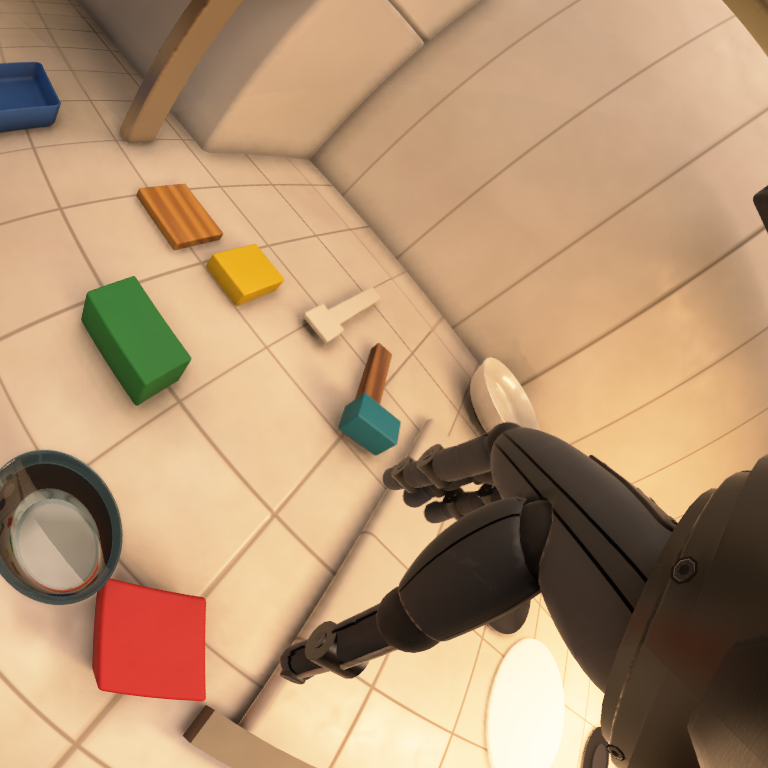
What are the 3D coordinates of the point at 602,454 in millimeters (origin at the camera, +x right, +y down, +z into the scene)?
(405, 131, 618)

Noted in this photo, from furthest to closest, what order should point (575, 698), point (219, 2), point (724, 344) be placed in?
point (724, 344) > point (575, 698) > point (219, 2)

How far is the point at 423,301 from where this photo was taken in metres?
0.603

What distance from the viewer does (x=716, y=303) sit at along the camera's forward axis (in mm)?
430

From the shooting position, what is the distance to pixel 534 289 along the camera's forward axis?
1.806ft

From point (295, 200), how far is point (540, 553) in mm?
523

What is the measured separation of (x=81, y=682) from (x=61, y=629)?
0.029 m

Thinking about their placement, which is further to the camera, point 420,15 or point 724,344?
point 724,344

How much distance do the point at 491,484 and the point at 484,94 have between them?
0.567m

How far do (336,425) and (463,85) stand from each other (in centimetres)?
52.7

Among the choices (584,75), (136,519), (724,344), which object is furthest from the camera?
(724,344)

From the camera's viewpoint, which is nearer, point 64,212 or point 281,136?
point 64,212

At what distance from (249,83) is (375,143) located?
0.260 metres

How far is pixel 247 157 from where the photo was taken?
44.5 centimetres

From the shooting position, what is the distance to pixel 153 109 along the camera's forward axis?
27.2 centimetres

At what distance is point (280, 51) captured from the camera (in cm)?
29.7

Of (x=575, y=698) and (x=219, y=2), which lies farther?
(x=575, y=698)

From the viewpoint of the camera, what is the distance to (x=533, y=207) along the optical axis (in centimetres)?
49.6

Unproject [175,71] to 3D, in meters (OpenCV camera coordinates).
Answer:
(-0.207, -0.310, 0.246)

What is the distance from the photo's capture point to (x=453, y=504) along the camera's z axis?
0.560ft

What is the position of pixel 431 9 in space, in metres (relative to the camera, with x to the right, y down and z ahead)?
(0.066, -0.522, 0.344)

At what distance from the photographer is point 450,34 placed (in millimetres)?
406

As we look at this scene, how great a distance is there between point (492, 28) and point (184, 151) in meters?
0.480
